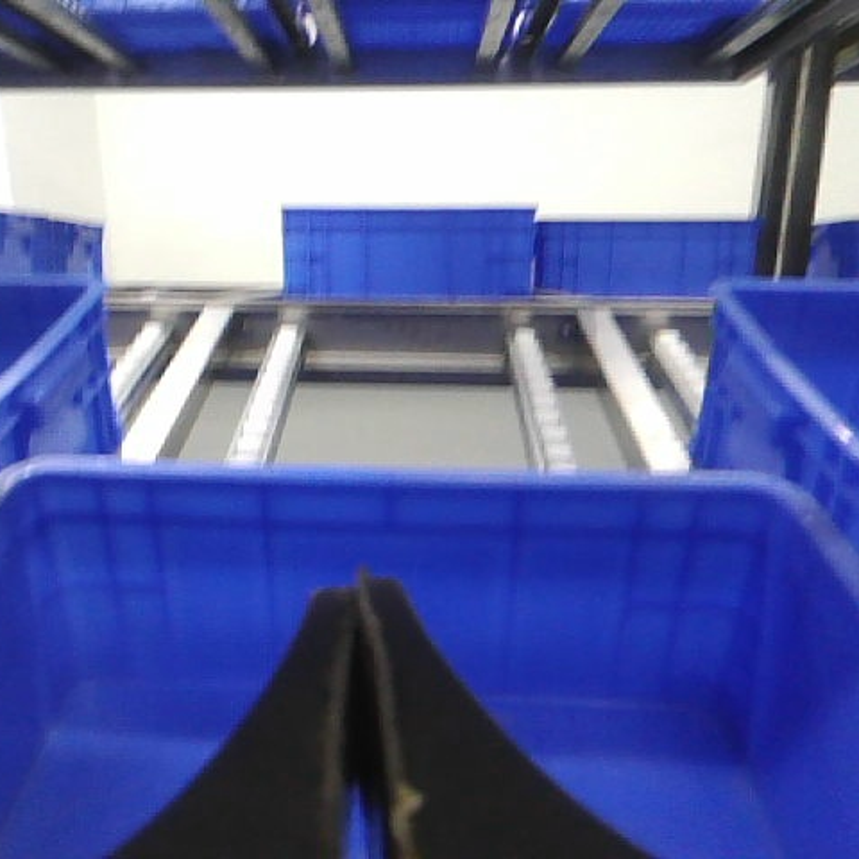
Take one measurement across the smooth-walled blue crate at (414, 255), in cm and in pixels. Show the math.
True size ≈ 38.9 cm
Opposite edges: (285, 255), (530, 255)
Size in pixels = 530 − 285 = 245 px
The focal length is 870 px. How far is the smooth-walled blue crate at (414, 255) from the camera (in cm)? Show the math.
Depth = focal length × true size / size in pixels = 870 × 38.9 / 245 = 138.1 cm
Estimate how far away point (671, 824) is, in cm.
45.2
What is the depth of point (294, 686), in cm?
8.7
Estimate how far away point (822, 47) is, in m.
1.549
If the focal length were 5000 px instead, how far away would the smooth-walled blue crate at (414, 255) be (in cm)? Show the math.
Depth = focal length × true size / size in pixels = 5000 × 38.9 / 245 = 793.9 cm
